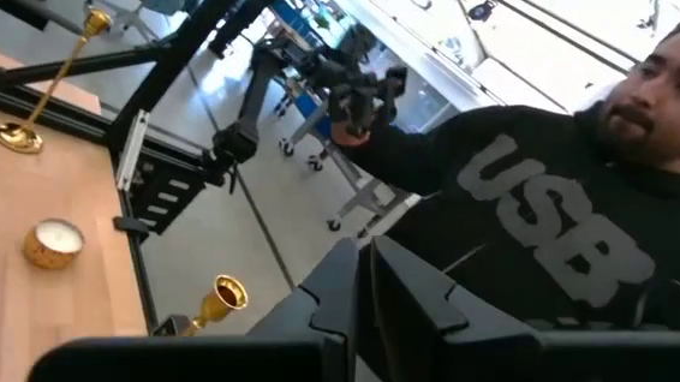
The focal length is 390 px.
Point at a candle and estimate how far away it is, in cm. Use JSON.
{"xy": [53, 245], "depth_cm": 47.3}
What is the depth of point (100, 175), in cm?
68.0
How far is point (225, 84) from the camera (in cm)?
460.2
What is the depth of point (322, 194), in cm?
410.3
